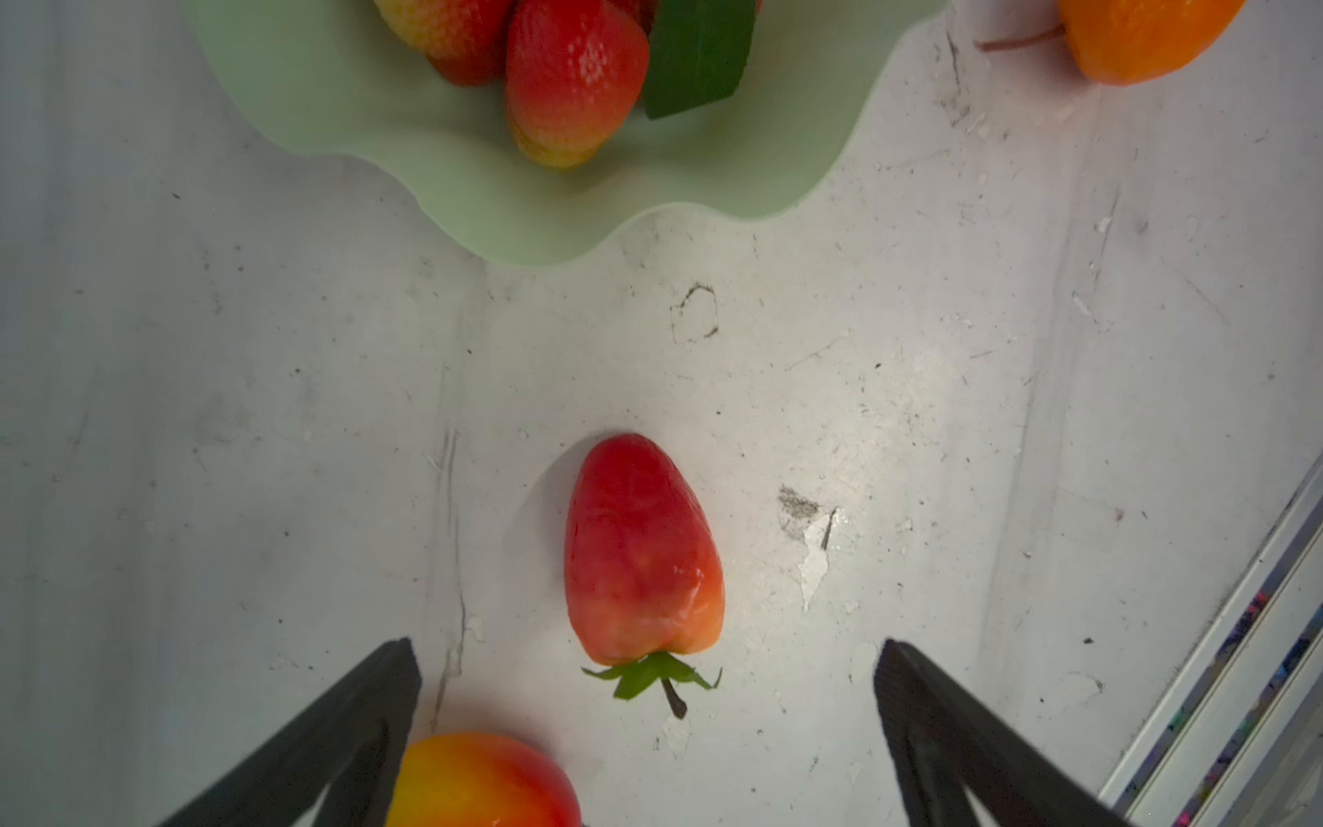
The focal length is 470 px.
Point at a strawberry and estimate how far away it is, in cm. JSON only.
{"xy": [645, 590], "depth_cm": 14.6}
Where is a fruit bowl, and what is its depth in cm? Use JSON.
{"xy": [328, 84], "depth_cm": 13.3}
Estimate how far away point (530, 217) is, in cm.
13.1
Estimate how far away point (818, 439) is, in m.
0.195
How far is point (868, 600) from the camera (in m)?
0.199
